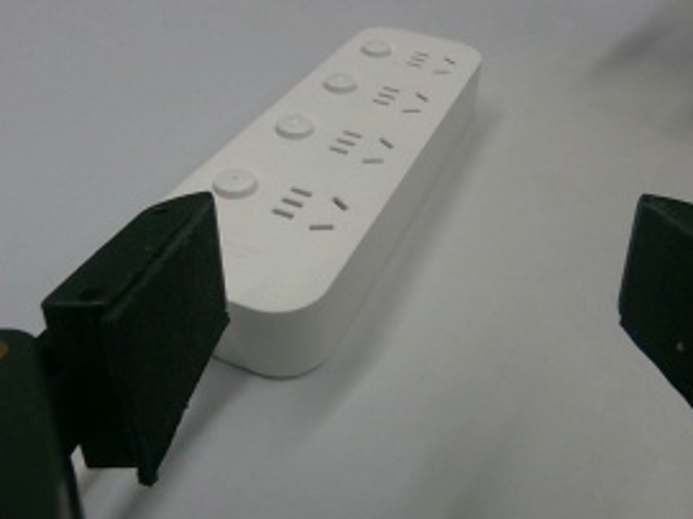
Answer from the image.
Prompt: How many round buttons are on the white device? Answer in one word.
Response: Four

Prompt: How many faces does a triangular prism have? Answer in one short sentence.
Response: A triangular prism has five faces.

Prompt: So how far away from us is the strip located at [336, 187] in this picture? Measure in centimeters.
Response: 19.4 cm.

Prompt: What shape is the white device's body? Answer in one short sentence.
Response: It is a long rectangular block with rounded corners.

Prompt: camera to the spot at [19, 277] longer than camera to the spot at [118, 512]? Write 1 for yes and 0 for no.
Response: 1

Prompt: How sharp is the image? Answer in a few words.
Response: Somewhat soft and slightly blurry.

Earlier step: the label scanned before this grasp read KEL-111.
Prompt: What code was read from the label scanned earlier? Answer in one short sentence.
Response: The scanned label read KEL-111.

